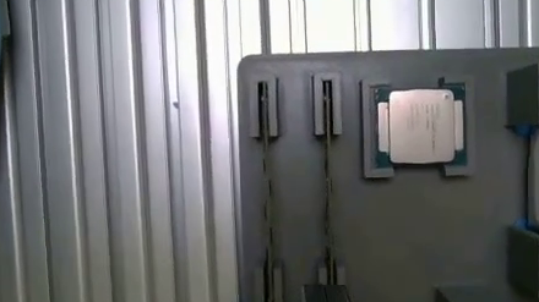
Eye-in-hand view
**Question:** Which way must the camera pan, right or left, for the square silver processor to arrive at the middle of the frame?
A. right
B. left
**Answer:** A

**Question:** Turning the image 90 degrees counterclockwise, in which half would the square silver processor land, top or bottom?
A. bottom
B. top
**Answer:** B

